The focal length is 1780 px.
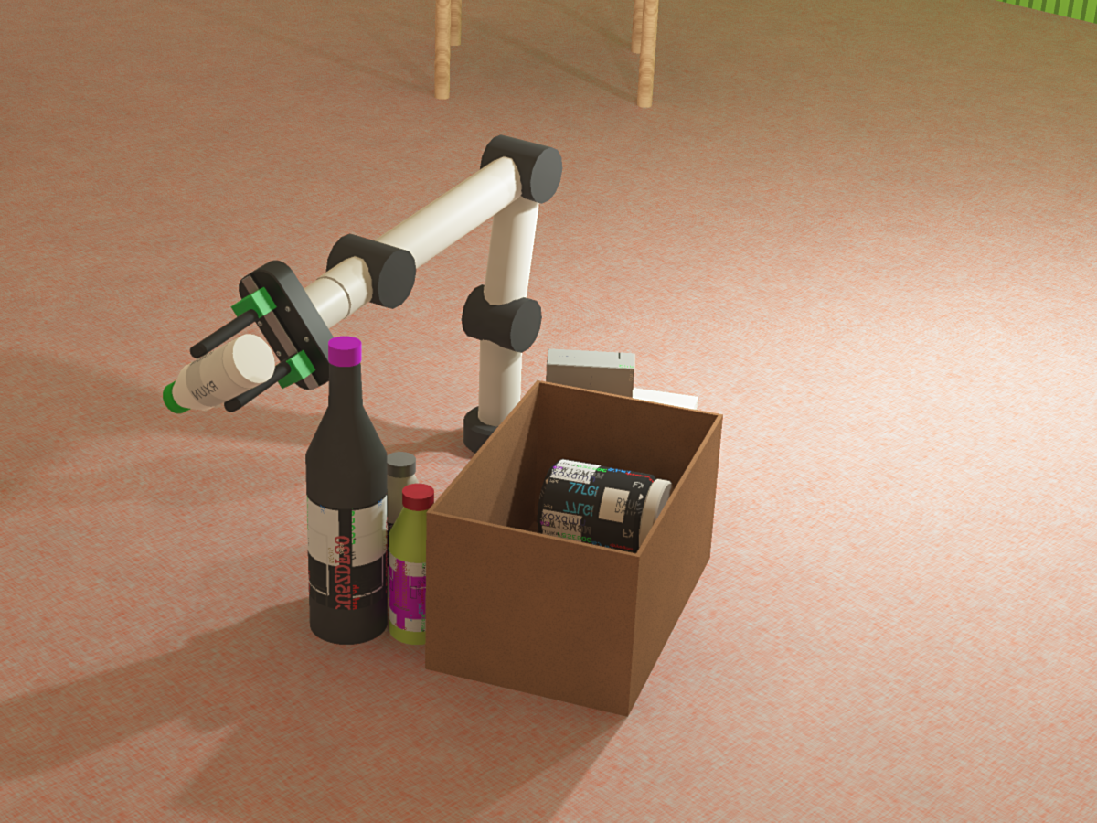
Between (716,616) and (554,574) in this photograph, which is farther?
(716,616)

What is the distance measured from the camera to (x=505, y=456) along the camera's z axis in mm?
1780

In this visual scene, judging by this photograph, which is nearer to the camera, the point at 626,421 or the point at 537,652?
the point at 537,652

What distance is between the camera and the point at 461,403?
7.148ft

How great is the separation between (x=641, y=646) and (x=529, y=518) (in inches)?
12.65

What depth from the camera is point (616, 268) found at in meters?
2.596

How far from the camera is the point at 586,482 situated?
177.6cm

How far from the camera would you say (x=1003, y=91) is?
350.8cm

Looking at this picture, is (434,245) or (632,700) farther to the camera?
(434,245)

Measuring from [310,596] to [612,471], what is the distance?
1.070 feet

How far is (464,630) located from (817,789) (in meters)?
0.350

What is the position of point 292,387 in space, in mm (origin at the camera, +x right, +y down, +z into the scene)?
(-317, -30, 2202)

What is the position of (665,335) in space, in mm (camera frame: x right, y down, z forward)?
(157, -103, 2388)

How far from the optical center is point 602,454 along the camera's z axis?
185.9cm

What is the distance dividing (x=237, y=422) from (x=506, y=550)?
63.0 cm

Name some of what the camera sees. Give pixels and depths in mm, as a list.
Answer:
- jar [601, 505]: 1762 mm

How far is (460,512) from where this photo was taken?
1676 millimetres

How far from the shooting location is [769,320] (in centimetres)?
244.5
